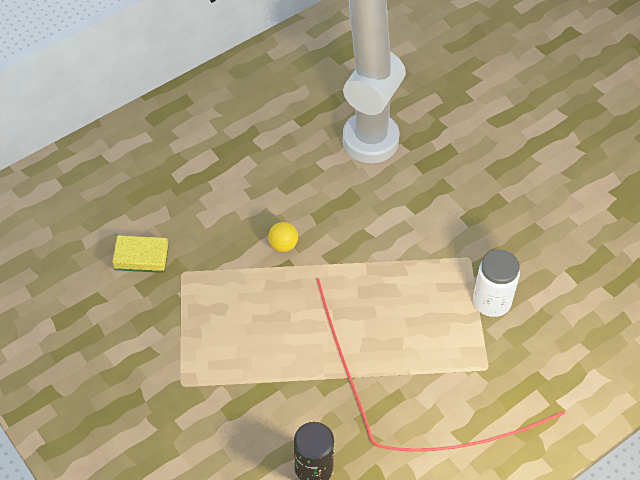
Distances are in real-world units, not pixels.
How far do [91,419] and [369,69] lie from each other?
0.81 meters

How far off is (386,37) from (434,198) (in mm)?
359

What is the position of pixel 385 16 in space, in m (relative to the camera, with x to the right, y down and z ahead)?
(0.118, -0.402, 2.125)

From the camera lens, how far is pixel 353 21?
2.13 meters

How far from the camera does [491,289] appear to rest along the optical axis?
2119mm

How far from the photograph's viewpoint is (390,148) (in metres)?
2.38

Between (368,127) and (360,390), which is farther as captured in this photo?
(368,127)

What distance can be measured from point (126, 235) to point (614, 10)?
47.41 inches

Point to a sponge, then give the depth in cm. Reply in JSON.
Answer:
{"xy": [140, 254], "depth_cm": 223.7}

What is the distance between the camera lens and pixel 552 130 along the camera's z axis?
245.1cm

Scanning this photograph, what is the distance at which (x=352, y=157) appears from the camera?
2.40 m

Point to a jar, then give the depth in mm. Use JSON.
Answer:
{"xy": [496, 283], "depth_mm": 2103}

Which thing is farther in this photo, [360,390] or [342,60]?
[342,60]

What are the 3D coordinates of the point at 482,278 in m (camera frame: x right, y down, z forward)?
(0.291, 0.069, 2.118)

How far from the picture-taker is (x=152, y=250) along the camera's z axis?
2.24m

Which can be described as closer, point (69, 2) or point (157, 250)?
point (157, 250)

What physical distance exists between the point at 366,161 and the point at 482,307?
0.41m

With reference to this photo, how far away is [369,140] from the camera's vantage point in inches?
93.41

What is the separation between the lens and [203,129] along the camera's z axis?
96.30 inches
